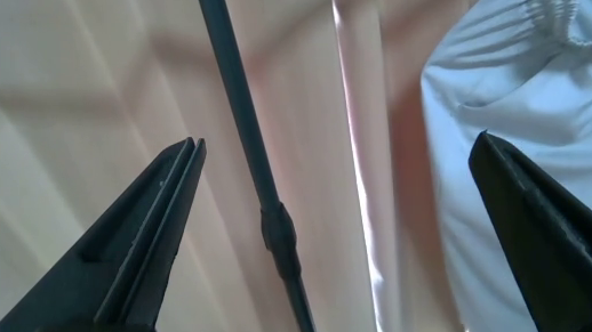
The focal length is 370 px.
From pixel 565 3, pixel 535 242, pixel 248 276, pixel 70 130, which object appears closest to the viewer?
pixel 535 242

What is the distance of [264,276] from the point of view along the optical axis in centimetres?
64.0

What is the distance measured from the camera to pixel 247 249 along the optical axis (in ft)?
1.929

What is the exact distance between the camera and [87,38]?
0.355 m

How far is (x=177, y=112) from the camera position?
435 millimetres

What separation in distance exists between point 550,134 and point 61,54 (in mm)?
462

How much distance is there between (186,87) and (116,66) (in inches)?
3.12

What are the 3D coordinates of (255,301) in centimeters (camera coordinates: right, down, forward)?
(-7.0, 23.6, 64.6)

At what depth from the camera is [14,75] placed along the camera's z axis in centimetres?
36.6

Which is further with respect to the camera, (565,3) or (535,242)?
(565,3)

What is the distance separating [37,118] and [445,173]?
431 mm

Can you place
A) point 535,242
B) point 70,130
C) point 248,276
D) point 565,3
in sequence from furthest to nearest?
1. point 248,276
2. point 70,130
3. point 565,3
4. point 535,242

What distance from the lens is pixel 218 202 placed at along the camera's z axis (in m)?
0.521

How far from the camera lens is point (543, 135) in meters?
0.318

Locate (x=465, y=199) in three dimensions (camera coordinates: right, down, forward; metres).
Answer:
(0.184, 0.036, 0.397)

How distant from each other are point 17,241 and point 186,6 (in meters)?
0.328

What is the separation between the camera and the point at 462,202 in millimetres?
399

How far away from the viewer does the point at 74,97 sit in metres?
0.394

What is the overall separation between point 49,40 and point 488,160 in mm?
400

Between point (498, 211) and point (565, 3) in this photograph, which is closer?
point (498, 211)

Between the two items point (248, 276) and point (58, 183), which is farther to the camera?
point (248, 276)

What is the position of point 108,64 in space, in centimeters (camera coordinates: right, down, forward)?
(-18.5, -10.0, 36.8)

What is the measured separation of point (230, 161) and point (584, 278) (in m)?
0.450
